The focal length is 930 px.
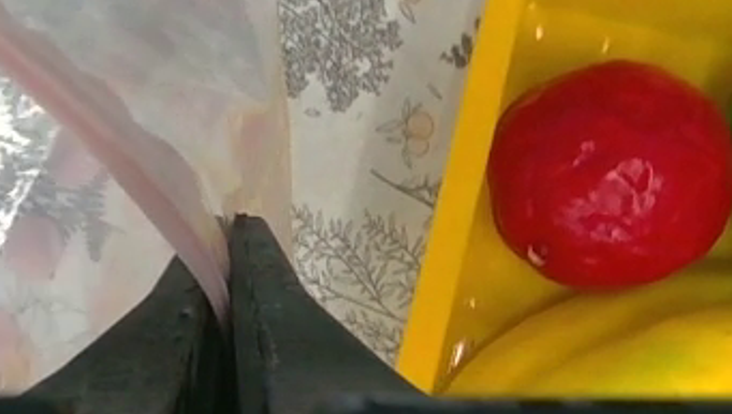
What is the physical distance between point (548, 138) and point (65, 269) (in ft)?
0.621

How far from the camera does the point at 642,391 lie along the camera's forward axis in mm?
280

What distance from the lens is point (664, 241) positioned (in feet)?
0.936

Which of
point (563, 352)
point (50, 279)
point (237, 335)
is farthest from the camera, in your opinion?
point (50, 279)

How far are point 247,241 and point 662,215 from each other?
0.605 ft

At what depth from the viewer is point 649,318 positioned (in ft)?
1.005

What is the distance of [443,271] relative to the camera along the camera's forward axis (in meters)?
0.290

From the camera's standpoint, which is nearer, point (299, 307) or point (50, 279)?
point (299, 307)

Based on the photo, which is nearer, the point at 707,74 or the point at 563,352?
the point at 563,352

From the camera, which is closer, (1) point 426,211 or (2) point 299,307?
(2) point 299,307

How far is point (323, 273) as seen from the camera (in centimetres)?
35.3

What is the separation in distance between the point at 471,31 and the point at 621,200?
10.7 cm

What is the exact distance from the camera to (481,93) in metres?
0.296

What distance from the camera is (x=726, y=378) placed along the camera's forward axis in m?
0.281

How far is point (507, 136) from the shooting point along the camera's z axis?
0.300 meters

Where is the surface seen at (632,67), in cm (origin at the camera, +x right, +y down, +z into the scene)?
(8.2, -4.4, 30.1)

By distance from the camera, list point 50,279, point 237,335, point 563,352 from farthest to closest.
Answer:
1. point 50,279
2. point 563,352
3. point 237,335

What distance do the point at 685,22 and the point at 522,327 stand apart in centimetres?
12.4

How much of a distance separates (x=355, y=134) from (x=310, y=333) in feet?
0.870

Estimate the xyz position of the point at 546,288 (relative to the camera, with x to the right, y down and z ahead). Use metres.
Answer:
(0.063, 0.028, 0.347)

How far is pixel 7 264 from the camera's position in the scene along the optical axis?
355mm

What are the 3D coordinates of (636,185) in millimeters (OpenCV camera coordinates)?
(77, -7, 281)

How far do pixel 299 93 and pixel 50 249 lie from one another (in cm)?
11.6
